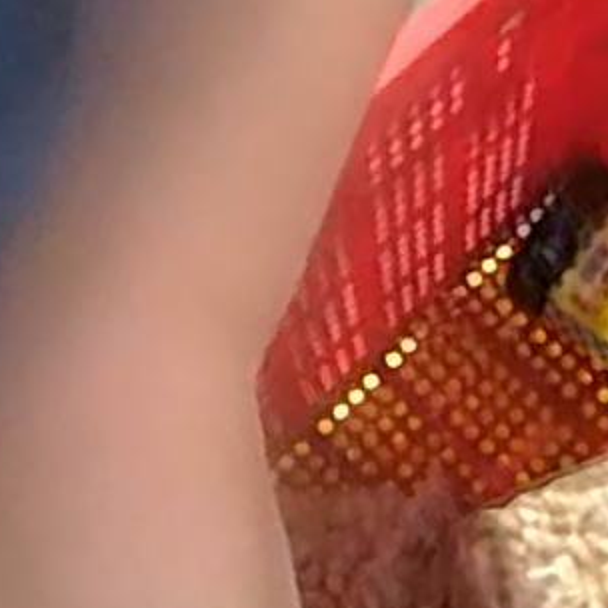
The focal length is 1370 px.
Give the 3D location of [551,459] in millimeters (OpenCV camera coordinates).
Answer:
(155, 97, 856)

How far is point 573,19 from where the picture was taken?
0.785m

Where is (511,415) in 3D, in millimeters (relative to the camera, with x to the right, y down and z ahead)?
(131, 70, 868)

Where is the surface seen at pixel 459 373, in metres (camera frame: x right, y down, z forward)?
(0.099, 0.044, 0.877)

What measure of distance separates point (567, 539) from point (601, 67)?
0.892 feet

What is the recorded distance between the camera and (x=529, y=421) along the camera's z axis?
2.833ft

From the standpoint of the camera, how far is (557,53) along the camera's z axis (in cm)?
81.4

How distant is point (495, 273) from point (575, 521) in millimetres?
179

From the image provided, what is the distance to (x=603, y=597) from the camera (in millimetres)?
772

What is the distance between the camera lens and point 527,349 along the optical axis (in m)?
0.883

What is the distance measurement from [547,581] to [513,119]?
262 millimetres

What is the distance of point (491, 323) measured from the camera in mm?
884

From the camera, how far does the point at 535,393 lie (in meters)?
0.868

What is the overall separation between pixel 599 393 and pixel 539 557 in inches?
5.30

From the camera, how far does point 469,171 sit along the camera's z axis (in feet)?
2.631

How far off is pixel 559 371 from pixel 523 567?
0.150 m

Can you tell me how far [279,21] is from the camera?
0.926ft

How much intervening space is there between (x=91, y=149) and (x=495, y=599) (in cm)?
54.4
